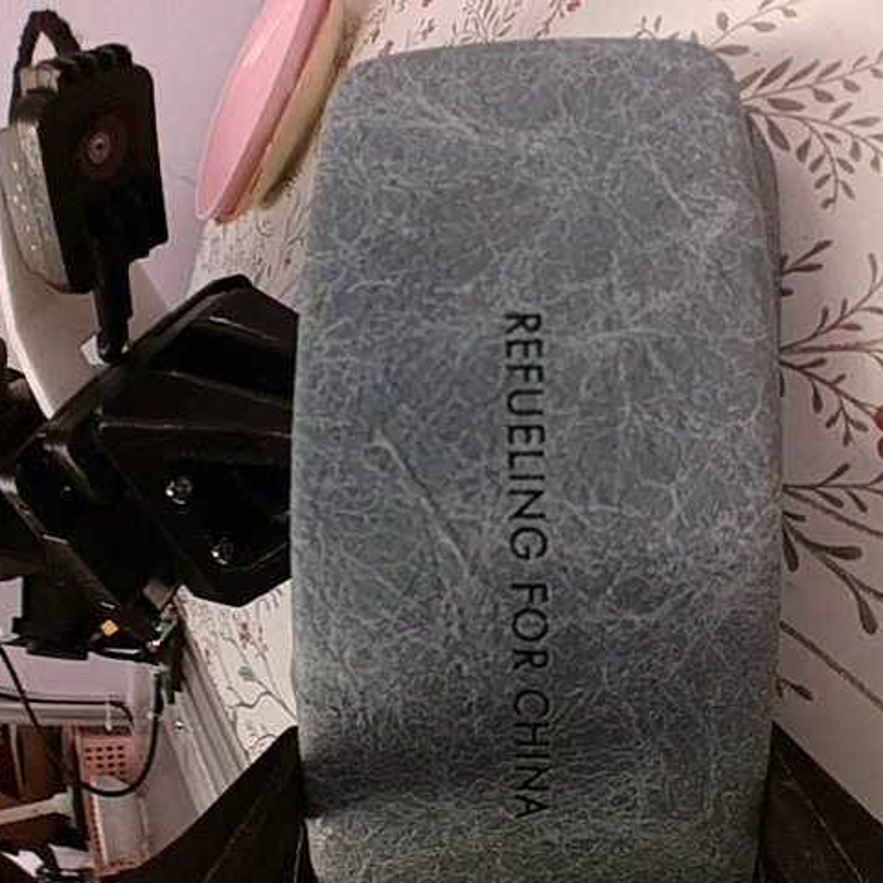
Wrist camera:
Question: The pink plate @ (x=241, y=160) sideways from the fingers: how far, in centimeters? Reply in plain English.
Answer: The off-center distance of the pink plate @ (x=241, y=160) from the gripper centerline is 15.7 centimeters to the left.

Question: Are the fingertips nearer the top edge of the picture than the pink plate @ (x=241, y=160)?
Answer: No.

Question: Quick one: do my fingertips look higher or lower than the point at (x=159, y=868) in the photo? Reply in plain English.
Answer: The fingertips are higher in the photo.

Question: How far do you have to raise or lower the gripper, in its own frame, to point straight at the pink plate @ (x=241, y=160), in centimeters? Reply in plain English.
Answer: The up/down move of the end effector in its own frame that lines it up with the pink plate @ (x=241, y=160) is 9.8 centimeters up.

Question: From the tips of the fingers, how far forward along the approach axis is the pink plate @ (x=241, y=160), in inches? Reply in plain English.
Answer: In the pointing direction, the distance still to close between the jaws and the pink plate @ (x=241, y=160) is 11.2 inches.

